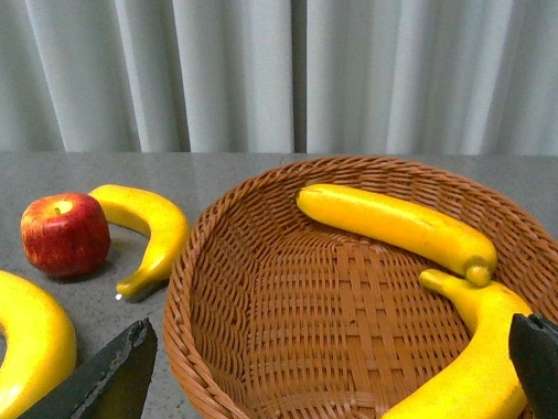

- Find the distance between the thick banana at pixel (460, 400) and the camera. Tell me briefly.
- 21.2 cm from the camera.
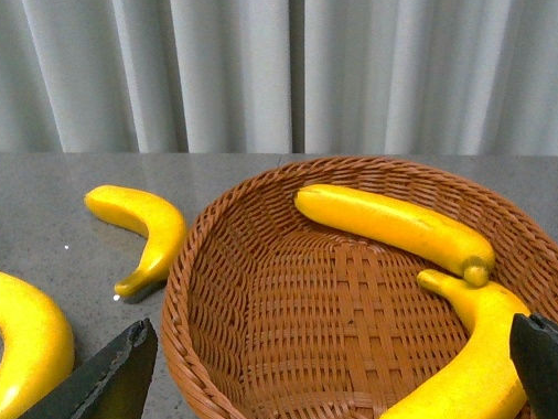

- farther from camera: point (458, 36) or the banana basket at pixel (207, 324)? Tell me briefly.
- Point (458, 36) is the farther one.
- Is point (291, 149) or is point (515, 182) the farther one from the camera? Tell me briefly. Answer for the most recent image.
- I'd go with point (291, 149).
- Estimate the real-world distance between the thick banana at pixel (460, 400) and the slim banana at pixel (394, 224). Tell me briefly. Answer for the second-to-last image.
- Close to 17.8 cm.
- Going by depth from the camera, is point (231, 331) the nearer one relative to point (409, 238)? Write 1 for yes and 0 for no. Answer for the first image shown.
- 1
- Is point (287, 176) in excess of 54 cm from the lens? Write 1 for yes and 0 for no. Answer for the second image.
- 0
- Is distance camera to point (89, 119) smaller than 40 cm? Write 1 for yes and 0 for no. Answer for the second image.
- 0
